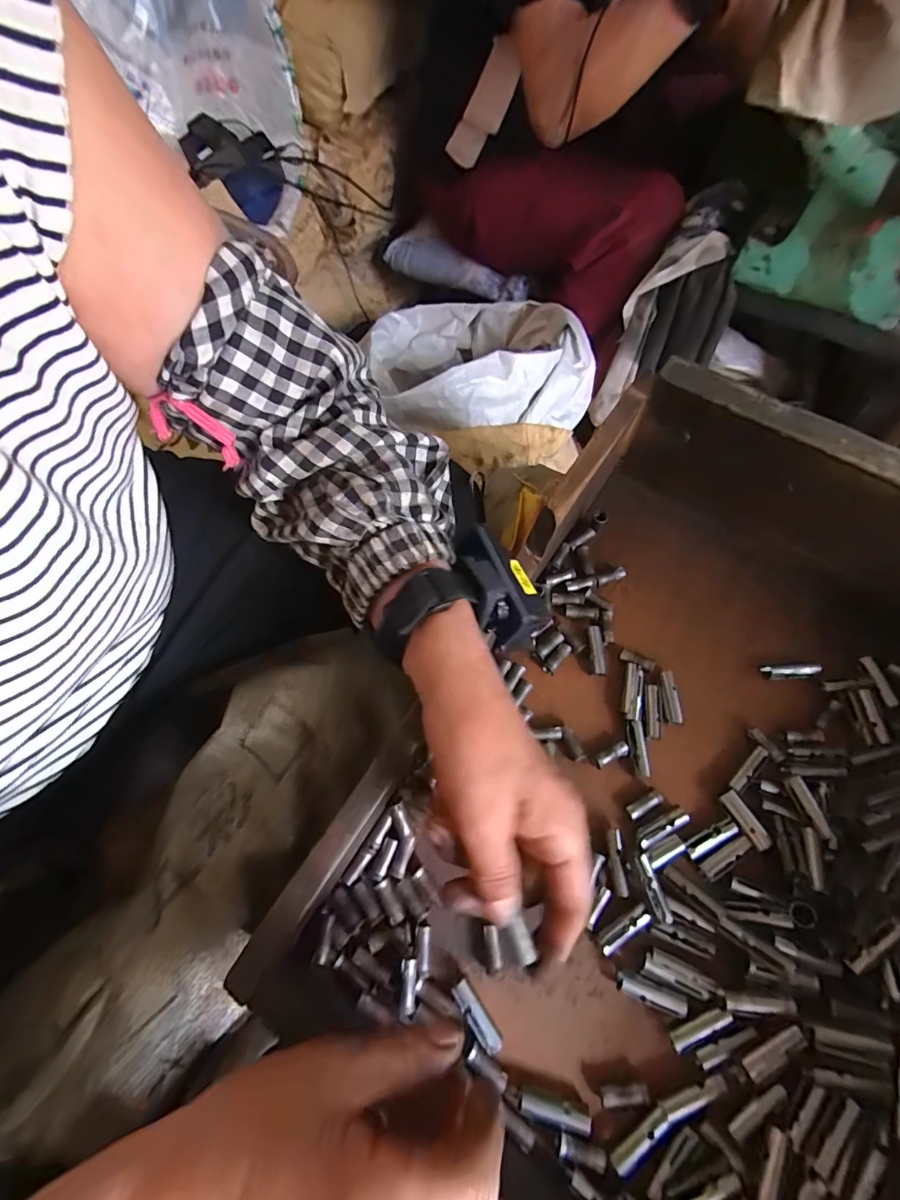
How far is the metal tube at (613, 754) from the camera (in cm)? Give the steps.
Edges: (593, 763), (628, 745)
Physical size ≈ 2.7 cm
Size in the image = √((628 - 593)² + (763 - 745)²) = 39 px
Focal length ≈ 460 px
Distance = focal length · physical size / size in the image = 460 · 2.7 / 39 = 31.8 cm
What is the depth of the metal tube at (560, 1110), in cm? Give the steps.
Edges: (519, 1102), (591, 1124)
Physical size ≈ 4.1 cm
Size in the image = √((591 - 519)² + (1124 - 1102)²) = 75 px
Distance = focal length · physical size / size in the image = 460 · 4.1 / 75 = 25.1 cm
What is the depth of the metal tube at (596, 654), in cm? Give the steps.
Edges: (595, 624), (599, 676)
Physical size ≈ 3.9 cm
Size in the image = √((599 - 595)² + (676 - 624)²) = 52 px
Distance = focal length · physical size / size in the image = 460 · 3.9 / 52 = 34.5 cm
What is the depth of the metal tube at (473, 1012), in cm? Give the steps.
Edges: (454, 982), (498, 1054)
Physical size ≈ 4.8 cm
Size in the image = √((498 - 454)² + (1054 - 982)²) = 84 px
Distance = focal length · physical size / size in the image = 460 · 4.8 / 84 = 26.3 cm
